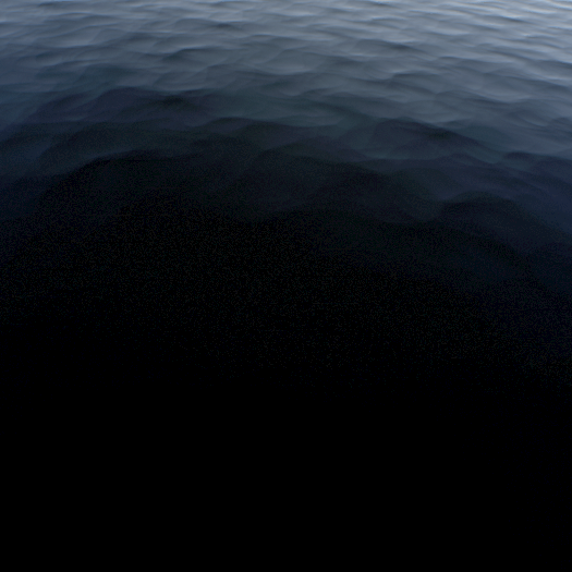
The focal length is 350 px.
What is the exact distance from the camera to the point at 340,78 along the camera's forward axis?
30.7 metres

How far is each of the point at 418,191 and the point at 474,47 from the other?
110ft

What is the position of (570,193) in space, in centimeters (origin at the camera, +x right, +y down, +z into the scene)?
(1740, -578, 2222)

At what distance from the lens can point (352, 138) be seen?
23.8m

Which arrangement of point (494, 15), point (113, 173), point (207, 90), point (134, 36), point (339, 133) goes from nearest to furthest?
point (113, 173) < point (339, 133) < point (207, 90) < point (134, 36) < point (494, 15)

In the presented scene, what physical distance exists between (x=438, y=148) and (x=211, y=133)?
15.4 meters

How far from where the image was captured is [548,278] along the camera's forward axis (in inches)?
671

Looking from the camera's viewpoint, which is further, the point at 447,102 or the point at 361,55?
the point at 361,55

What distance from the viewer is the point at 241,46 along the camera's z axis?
1332 inches

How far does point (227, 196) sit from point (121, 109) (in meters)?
12.2

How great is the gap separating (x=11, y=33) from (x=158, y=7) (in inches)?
683

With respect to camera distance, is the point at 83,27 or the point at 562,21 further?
the point at 562,21

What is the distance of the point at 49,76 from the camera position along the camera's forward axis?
2534 centimetres

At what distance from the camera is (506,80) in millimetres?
34666

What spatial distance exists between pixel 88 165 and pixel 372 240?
52.5ft

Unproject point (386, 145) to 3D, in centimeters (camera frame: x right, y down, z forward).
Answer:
(674, -962, 2374)

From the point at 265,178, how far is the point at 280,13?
3670 cm

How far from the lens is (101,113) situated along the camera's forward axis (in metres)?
22.6

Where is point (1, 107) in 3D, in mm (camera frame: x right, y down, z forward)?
(-18890, -11901, 21715)

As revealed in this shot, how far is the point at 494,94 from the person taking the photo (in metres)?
31.9

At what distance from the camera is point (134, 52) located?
30056mm

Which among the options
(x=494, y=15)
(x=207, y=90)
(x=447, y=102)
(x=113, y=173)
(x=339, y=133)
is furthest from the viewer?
(x=494, y=15)

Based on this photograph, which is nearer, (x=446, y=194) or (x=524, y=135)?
(x=446, y=194)
